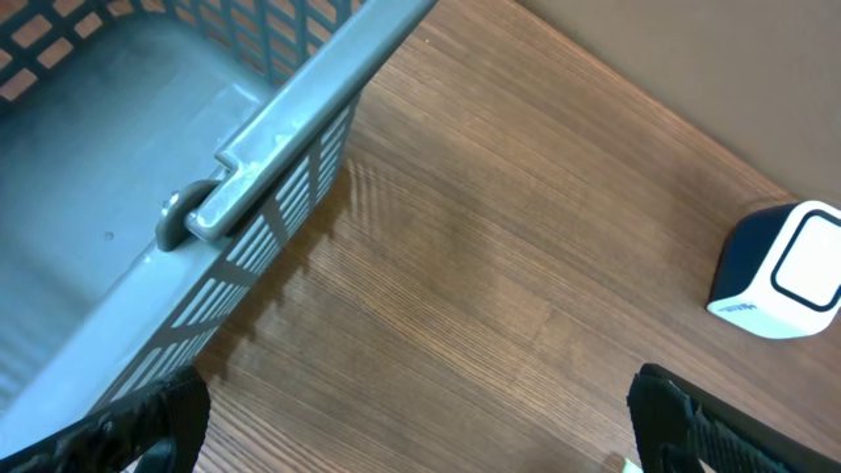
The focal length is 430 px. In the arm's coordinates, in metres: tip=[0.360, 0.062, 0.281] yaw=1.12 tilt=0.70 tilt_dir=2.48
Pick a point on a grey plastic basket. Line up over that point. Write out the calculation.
Grey plastic basket: pixel (141, 96)
Going straight down, the gripper lands at: (359, 349)
Error right in the image: about -0.195 m
Error up in the image: about 0.208 m
Image right, in the arm's axes = (cos(yaw), sin(yaw)) = (cos(1.12), sin(1.12)) = (0.436, 0.900)
Image up, in the arm's axes = (-sin(yaw), cos(yaw)) = (-0.900, 0.436)
Move = error right * image right + error up * image up = -0.195 * (0.436, 0.900) + 0.208 * (-0.900, 0.436) = (-0.272, -0.085) m
New position = tip + move = (0.360, 0.062) + (-0.272, -0.085) = (0.088, -0.023) m
Distance to move = sqrt((-0.272)^2 + (-0.085)^2) = 0.285 m
Lined up to begin with (within 0.02 m)? 0.285 >= 0.02, so no
